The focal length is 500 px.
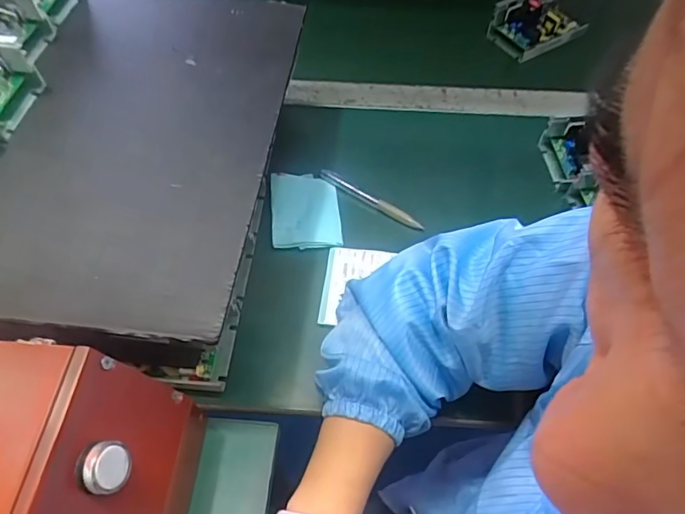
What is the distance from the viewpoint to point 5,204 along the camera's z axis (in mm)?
398

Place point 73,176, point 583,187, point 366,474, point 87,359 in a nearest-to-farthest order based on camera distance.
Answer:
1. point 87,359
2. point 366,474
3. point 73,176
4. point 583,187

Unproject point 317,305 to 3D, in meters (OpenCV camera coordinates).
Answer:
(-0.025, 0.049, 0.504)

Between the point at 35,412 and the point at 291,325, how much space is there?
236mm

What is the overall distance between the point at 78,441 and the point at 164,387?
6.3 cm

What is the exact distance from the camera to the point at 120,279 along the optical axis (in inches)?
14.61

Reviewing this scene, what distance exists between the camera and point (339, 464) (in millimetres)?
374

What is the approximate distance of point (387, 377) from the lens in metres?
0.38

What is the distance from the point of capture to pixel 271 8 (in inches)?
21.21

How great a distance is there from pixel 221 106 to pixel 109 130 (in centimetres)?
10.0

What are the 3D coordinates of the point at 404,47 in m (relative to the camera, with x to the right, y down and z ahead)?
(0.118, -0.399, 0.955)

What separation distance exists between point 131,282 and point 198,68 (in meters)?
0.24

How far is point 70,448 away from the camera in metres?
0.30

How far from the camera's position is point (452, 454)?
1.974 ft

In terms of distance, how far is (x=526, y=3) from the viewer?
2.220 feet

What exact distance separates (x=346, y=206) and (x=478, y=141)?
7.47 inches

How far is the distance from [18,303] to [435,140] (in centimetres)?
47.0

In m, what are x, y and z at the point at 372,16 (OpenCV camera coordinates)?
(0.052, -0.413, 0.863)

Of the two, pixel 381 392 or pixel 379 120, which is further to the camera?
pixel 379 120

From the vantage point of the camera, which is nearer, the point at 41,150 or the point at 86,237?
the point at 86,237

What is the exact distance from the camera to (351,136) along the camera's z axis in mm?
629

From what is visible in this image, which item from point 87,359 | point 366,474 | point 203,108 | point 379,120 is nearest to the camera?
point 87,359

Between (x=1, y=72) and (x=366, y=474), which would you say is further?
(x=1, y=72)
